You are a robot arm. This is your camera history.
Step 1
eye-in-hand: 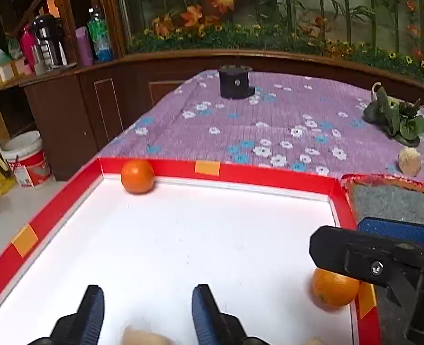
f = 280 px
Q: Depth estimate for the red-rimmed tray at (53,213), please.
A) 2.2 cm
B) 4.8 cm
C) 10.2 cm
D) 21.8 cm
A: D
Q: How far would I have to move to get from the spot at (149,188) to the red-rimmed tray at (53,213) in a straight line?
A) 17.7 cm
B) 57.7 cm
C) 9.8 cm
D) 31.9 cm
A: C
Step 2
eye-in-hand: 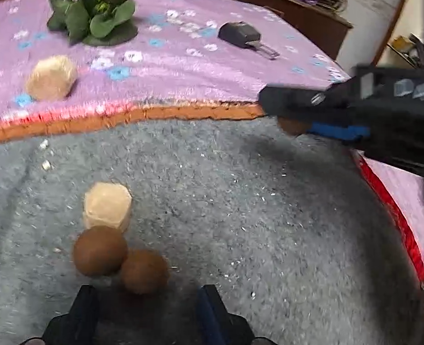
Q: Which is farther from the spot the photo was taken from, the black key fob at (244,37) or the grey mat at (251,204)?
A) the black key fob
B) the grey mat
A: A
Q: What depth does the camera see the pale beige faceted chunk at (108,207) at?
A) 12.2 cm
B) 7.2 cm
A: A
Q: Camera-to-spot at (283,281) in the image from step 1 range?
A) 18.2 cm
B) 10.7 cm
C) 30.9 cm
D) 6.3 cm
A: A
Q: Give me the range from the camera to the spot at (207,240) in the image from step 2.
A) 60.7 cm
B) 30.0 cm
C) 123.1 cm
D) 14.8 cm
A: D
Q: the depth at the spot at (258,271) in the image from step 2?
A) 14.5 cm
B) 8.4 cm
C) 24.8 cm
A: A
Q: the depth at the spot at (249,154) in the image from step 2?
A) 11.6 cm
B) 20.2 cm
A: B
